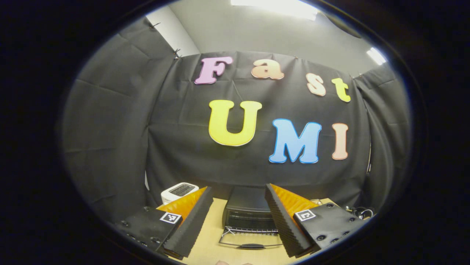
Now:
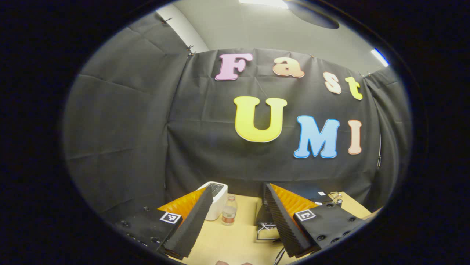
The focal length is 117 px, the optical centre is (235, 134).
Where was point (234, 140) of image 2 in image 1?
[208, 143]
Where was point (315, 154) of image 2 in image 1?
[293, 159]
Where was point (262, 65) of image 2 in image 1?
[242, 68]
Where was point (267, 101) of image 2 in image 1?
[241, 104]
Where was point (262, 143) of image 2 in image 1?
[235, 147]
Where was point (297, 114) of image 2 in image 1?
[274, 117]
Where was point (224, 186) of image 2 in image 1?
[195, 187]
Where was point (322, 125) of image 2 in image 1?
[301, 129]
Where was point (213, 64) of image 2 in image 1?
[195, 68]
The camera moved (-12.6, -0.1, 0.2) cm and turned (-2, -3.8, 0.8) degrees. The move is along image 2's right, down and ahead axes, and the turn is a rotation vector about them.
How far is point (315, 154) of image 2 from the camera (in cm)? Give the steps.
Same point in image 1: (293, 159)
Lens distortion: too large to triangulate
Estimated depth ≈ 65.1 cm
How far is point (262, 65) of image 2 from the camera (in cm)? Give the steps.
Same point in image 1: (242, 68)
Lens distortion: too large to triangulate
Estimated depth ≈ 79.5 cm
